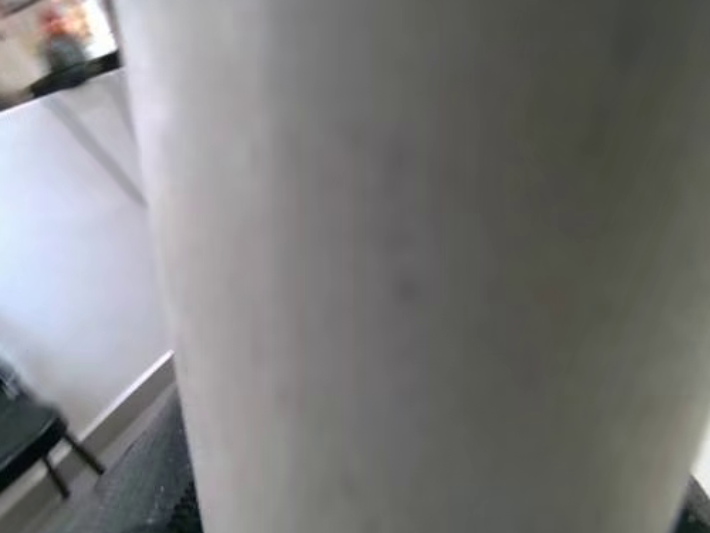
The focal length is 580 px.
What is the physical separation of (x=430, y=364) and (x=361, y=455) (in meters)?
0.011

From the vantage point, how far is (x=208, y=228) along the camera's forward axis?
49 millimetres

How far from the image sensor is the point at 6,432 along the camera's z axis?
34.65 inches

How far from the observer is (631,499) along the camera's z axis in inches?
2.21

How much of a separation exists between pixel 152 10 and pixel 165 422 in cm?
4.8

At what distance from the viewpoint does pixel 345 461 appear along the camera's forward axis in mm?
51

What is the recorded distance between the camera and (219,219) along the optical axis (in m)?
0.048

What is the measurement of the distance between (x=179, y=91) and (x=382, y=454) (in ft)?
0.114

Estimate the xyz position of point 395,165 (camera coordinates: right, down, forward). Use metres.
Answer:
(0.003, -0.007, 0.042)

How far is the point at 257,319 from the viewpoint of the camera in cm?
4.9

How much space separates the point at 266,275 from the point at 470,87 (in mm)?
21

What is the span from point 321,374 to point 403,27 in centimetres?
2.8

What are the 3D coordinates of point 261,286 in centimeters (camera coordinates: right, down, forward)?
(-0.8, 0.2, 4.8)

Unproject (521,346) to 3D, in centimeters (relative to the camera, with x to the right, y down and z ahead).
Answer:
(1.3, 0.6, 4.6)

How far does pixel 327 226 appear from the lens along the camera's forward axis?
0.045 meters

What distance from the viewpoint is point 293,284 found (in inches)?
1.85

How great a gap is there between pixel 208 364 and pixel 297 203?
2.0cm

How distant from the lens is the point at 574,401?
1.92 inches
